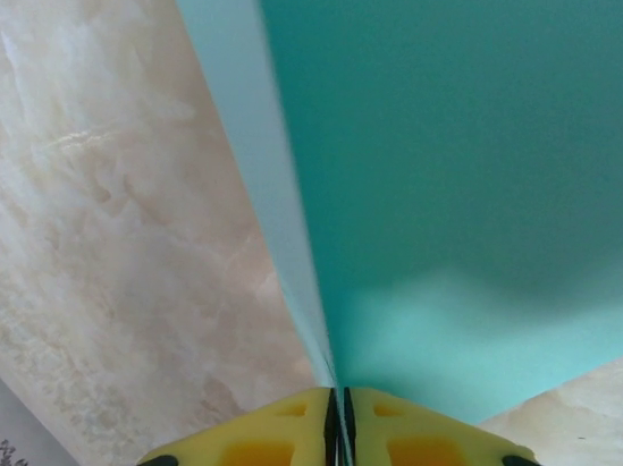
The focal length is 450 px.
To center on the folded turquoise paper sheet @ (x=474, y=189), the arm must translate right.
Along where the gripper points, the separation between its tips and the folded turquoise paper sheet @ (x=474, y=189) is 1.2 centimeters.
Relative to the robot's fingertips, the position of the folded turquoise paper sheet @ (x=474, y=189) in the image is higher.
